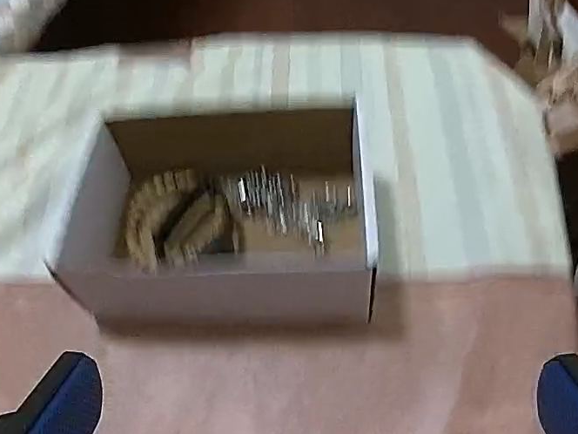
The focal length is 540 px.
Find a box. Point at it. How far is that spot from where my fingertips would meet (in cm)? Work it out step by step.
Where the fingertips would meet: at (322, 352), depth ≈ 12.9 cm
Box: at (276, 280), depth ≈ 27.8 cm
Forward = object depth − fingertip depth = 27.8 − 12.9 = 14.9 cm
Right of the fingertips ≈ -2.3 cm
Down from the fingertips ≈ 0.3 cm
Straight-line distance = √(forward² + right² + down²) = √(14.9² + (-2.3)² + 0.3²) = 15.1 cm
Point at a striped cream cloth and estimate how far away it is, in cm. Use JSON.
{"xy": [450, 126], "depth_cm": 41.0}
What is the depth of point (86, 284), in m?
0.28
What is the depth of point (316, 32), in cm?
124.1
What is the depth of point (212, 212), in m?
0.36
